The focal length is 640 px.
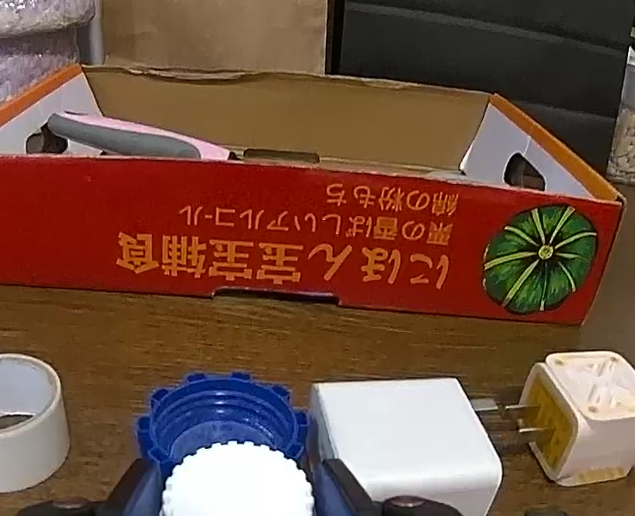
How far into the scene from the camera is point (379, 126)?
490mm

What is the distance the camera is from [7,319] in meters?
0.267

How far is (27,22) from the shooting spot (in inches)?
18.17

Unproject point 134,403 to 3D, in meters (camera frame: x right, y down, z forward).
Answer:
(-0.068, 0.054, 0.228)

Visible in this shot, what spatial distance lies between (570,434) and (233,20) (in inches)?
17.25

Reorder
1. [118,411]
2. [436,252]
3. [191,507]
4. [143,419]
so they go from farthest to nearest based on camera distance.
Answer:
[436,252], [118,411], [143,419], [191,507]

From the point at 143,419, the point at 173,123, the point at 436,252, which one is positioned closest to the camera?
the point at 143,419

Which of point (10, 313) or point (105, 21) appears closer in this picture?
point (10, 313)

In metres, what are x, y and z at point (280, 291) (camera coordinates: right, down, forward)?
(-0.017, 0.015, 0.298)

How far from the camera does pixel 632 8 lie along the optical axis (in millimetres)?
479

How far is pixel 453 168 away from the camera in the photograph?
50.6 centimetres

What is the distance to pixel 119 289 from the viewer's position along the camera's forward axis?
29.5cm

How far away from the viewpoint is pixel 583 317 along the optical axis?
31.2 centimetres

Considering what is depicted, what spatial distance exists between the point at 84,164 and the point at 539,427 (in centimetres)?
21.1

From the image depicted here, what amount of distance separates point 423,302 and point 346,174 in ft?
0.248

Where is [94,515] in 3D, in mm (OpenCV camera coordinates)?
(-37, 43, 96)

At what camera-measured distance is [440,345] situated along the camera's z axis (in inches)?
11.29

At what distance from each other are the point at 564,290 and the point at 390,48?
0.275m

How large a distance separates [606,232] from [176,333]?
0.207 metres

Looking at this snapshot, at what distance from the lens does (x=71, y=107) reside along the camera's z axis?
1.380 ft

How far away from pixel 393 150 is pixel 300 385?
0.290 m

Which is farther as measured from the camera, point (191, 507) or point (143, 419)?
point (143, 419)

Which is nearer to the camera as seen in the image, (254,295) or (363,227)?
(363,227)
